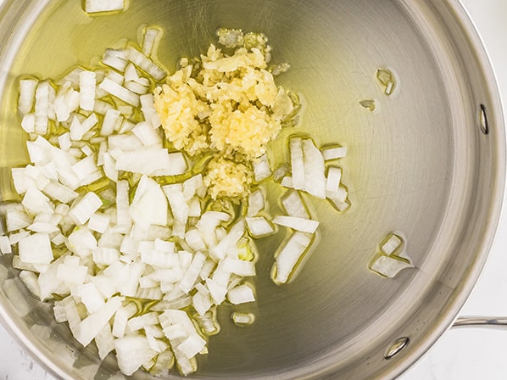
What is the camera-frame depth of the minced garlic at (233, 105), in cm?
69.0
